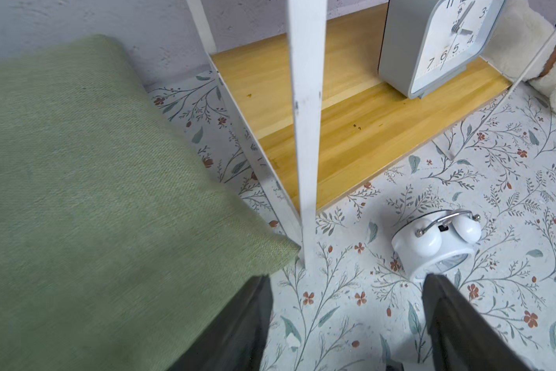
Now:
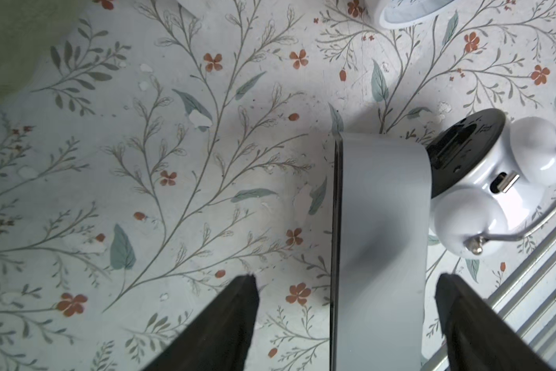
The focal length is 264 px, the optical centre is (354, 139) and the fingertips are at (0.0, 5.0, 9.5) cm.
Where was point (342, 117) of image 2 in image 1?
[389, 346]
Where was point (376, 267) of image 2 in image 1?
out of view
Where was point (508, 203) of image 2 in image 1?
out of view
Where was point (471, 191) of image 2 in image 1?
out of view
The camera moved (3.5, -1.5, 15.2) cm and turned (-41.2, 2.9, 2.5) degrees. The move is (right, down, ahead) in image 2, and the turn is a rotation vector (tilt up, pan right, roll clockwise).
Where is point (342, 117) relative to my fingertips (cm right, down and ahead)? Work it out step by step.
Match in image 1: (389, 346)
Lens distortion: small
Corrected for the turn = (389, 346) rotated by (41.2, -2.9, -2.5) degrees = (372, 123)
Disparity in x = 372 − 342 = 30 px
Pixels from centre = 372 − 354 = 18 px
Depth = (focal length × move right − pixels from centre × move ahead) / disparity = (264 × 3.5 − 18 × 15.2) / 30 = (924 − 273.6) / 30 = 650.4 / 30 = 21.7 cm
Right of the camera = (x − centre x) × depth / focal length = (342 − 354) × 21.7 / 264 = -1.0 cm
Down from the camera = (y − centre y) × depth / focal length = (117 − 139) × 21.7 / 264 = -1.8 cm
Offset = (right, down, depth) − fingertips = (-1.0, -1.8, 21.7) − (0.0, 5.0, 9.5) = (-1.0, -6.8, 12.2) cm
Between the fingers? no
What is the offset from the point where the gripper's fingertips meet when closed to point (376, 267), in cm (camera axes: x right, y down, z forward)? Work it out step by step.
Match in image 1: out of view, so can't triangulate
Depth ≈ 11.6 cm
Right of the camera ≈ 1.0 cm
Down from the camera ≈ 5.3 cm
Offset = (right, down, depth) − fingertips = (1.0, 5.3, 11.6) − (0.0, 5.0, 9.5) = (1.0, 0.3, 2.1) cm
Between the fingers? no
